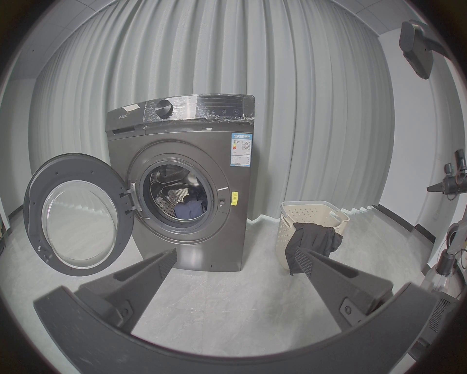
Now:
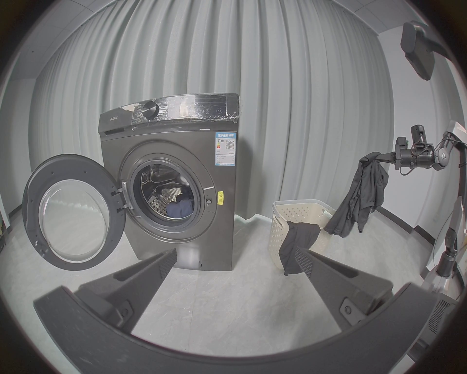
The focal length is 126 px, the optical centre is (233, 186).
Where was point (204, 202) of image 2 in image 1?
[218, 203]
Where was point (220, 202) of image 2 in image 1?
[233, 203]
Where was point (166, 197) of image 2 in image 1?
[173, 198]
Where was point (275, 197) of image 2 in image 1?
[280, 198]
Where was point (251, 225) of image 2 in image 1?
[257, 226]
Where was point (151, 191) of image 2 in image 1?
[157, 192]
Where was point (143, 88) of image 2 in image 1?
[149, 88]
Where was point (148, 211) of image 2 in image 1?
[157, 213]
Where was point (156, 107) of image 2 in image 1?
[170, 106]
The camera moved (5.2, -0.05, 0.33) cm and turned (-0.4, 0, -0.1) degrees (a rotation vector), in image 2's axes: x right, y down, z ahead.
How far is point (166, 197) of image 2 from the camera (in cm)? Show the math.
Match in image 1: (173, 198)
Lens distortion: small
Corrected for the turn = (173, 198) rotated by (0.4, 0, 0.1) degrees = (173, 197)
Parallax in x = 173 - 166 = 7 px, too small to triangulate
Estimated depth ≈ 80.4 cm
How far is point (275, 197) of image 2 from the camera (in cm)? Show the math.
Match in image 1: (280, 198)
Lens distortion: small
Corrected for the turn = (280, 198) rotated by (0.4, 0, 0.1) degrees = (280, 197)
Parallax in x = 280 - 275 = 5 px, too small to triangulate
Estimated depth ≈ 107.8 cm
